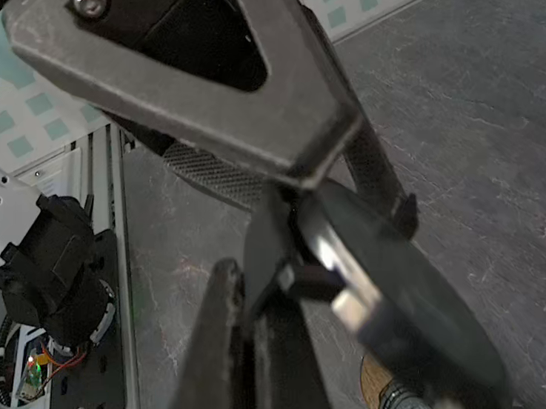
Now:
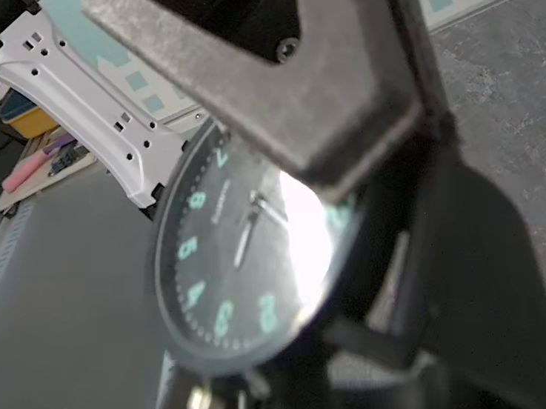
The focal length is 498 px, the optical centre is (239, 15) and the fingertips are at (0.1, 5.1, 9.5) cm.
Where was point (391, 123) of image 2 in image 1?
[346, 128]
